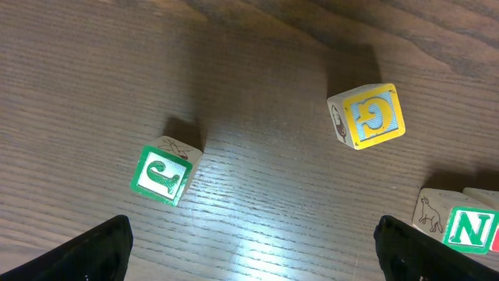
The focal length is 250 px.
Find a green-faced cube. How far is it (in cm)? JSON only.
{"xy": [168, 162], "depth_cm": 14.4}
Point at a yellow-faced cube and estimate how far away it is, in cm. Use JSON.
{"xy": [364, 108], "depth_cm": 13.8}
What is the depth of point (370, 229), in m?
0.18
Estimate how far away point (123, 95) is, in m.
0.17
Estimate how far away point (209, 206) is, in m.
0.18
